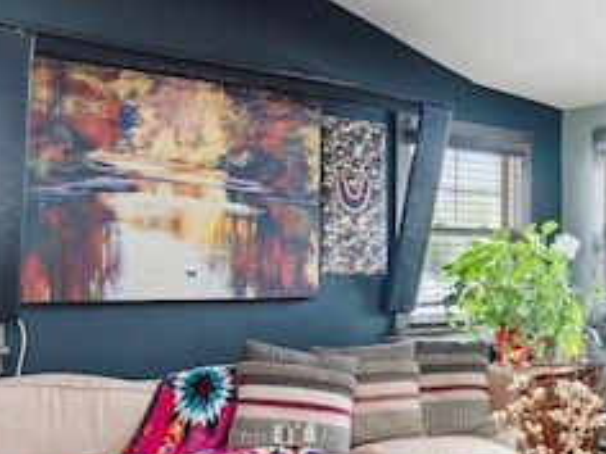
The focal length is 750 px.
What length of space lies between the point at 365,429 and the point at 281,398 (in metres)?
0.39

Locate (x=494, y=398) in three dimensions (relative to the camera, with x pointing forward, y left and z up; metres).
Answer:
(3.34, -0.90, -0.80)

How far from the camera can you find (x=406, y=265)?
3604 millimetres

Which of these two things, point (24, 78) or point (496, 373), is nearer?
point (24, 78)

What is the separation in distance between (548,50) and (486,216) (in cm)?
99

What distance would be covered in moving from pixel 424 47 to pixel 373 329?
144cm

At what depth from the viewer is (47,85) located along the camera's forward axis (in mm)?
2978

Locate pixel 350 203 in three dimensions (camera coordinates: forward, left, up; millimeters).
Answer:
(3576, -249, 106)

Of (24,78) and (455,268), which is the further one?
(455,268)

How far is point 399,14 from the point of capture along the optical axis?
3487 mm

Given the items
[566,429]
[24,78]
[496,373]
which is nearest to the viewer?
[566,429]

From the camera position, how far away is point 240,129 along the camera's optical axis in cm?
329

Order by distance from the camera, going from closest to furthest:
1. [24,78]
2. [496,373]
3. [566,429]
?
[566,429] < [24,78] < [496,373]

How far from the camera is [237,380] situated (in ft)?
9.67

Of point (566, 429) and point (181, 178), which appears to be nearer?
point (566, 429)

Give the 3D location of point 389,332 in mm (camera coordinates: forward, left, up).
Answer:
(3679, -447, -528)

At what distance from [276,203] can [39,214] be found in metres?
0.93

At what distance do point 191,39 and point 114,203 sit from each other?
77cm

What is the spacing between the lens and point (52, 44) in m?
2.91

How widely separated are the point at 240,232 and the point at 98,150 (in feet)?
2.10

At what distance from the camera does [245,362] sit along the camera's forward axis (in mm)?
3015

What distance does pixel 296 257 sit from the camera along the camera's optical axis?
3.39 meters

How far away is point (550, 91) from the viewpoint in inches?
155
